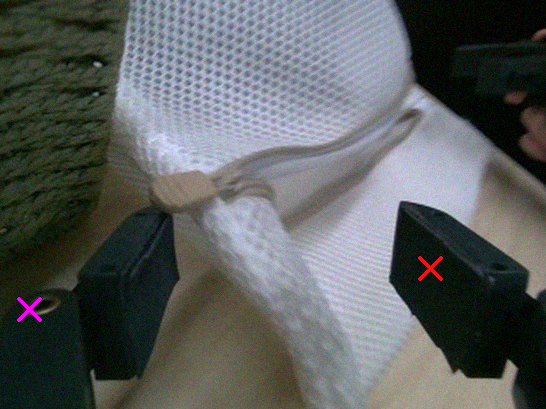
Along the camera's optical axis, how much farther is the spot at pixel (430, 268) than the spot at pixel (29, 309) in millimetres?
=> 25mm
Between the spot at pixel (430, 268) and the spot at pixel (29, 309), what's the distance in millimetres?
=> 81mm
